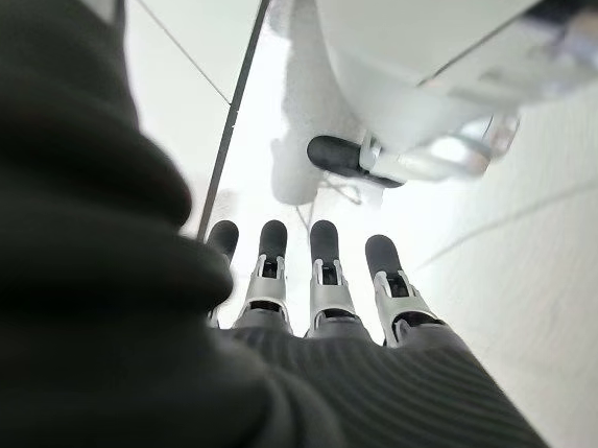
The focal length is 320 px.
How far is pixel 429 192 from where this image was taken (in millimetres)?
599

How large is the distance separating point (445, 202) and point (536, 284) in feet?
0.639

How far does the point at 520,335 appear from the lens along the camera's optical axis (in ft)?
1.936

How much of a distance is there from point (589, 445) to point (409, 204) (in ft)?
1.569

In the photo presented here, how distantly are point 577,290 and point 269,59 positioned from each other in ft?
2.188

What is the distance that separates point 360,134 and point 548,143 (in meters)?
0.316

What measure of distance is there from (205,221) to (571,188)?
0.634 metres

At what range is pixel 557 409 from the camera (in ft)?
1.940

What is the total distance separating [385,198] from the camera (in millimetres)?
598

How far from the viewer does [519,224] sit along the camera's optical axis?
0.595 metres

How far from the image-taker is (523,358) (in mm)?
591

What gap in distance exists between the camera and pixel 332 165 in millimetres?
584

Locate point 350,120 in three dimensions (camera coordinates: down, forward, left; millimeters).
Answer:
(-196, 616, -96)

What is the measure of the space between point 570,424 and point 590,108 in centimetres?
53.1

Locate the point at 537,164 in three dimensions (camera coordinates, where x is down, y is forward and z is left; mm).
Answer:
(-105, 605, -409)

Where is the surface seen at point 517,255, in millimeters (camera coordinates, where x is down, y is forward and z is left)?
(50, 592, -363)

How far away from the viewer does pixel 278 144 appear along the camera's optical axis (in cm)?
61.4

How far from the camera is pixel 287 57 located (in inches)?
24.63
